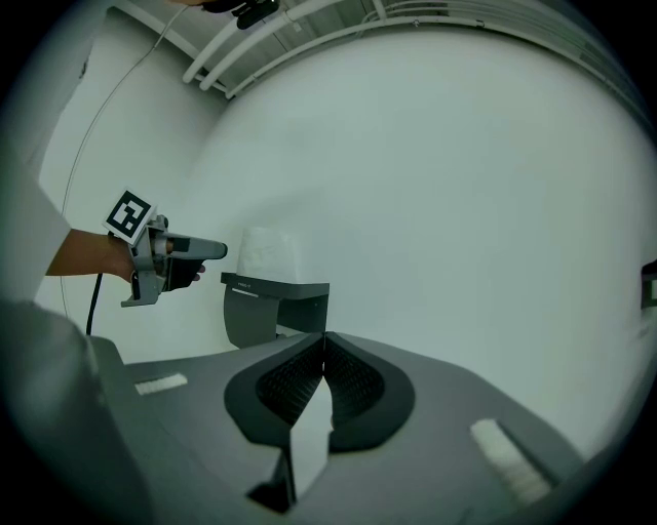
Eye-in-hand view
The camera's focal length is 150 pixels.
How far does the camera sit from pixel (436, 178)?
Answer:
0.243 m
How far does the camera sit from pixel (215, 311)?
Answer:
0.444 m
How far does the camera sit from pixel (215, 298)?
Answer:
0.449 m
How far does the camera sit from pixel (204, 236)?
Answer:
0.519 m
